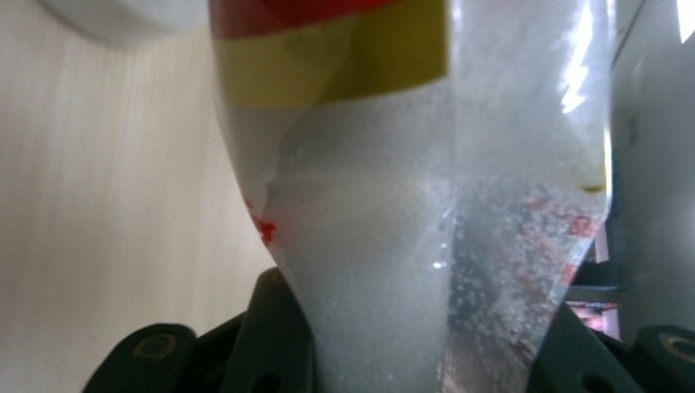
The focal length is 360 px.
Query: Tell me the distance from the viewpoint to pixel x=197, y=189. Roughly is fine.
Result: About 22 centimeters.
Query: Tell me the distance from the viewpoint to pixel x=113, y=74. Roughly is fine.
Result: About 17 centimeters.
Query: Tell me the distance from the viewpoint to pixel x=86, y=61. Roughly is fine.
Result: About 16 centimeters.
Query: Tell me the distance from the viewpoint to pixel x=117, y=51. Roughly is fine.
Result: About 18 centimeters.
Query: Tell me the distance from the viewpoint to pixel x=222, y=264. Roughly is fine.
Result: About 23 centimeters.
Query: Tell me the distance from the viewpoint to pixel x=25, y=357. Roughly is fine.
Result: About 14 centimeters.
